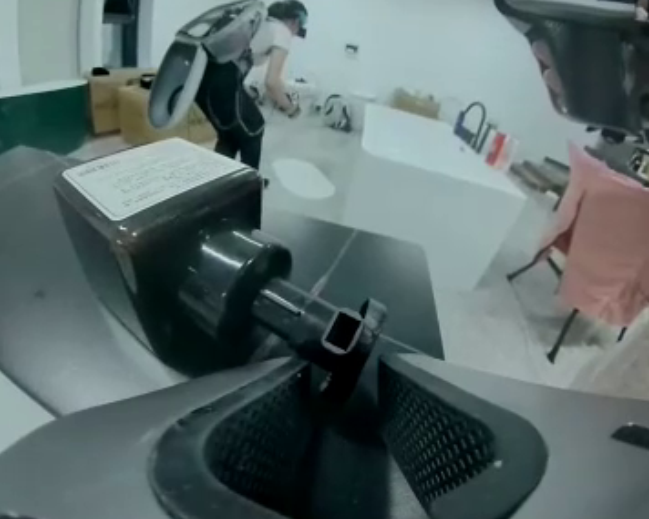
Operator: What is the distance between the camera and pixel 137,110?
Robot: 5.6 feet.
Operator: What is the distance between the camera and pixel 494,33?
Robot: 8.8 feet.
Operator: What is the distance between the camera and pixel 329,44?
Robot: 10.8 feet.
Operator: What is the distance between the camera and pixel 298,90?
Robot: 11.0 feet.
